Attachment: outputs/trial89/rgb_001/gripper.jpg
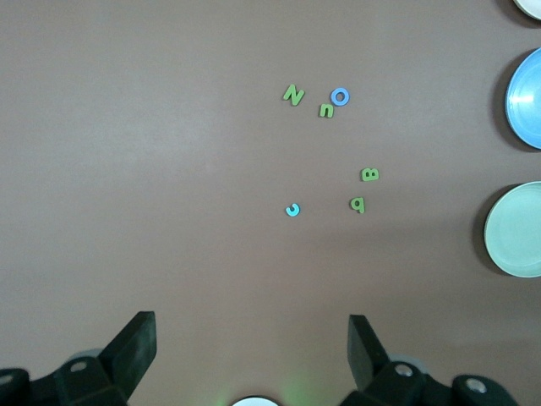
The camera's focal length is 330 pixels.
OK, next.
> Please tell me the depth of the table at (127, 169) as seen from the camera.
Approx. 0.637 m.
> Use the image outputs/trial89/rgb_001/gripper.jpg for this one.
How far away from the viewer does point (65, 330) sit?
Approx. 0.683 m.
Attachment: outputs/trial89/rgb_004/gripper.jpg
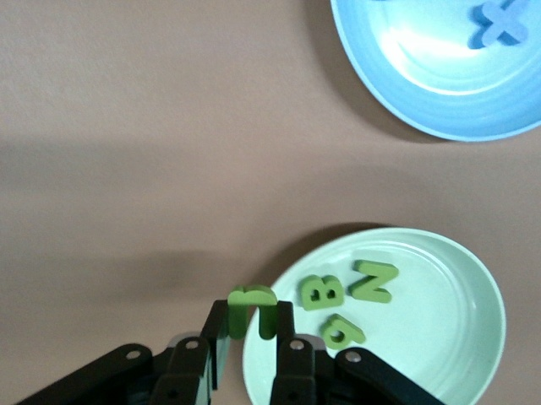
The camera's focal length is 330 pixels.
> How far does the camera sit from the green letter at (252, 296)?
Approx. 0.146 m.
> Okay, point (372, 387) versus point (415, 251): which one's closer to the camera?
Point (372, 387).
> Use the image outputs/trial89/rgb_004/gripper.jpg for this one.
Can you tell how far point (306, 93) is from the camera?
Approx. 0.211 m.
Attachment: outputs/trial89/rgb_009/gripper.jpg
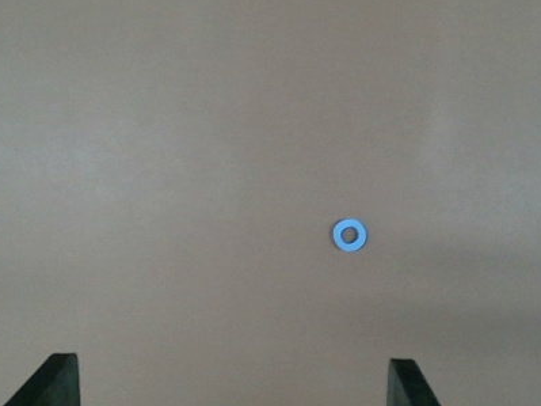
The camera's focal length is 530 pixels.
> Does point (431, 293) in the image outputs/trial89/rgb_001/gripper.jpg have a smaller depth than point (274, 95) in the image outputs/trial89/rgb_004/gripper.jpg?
No.
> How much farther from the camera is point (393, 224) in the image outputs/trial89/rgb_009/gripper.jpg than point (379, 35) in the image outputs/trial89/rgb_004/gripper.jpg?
0.344 m.
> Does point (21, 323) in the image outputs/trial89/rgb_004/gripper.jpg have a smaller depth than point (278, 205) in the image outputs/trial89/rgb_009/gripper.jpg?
Yes.
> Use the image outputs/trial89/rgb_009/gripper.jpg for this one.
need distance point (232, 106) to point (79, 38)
Approx. 0.177 m.
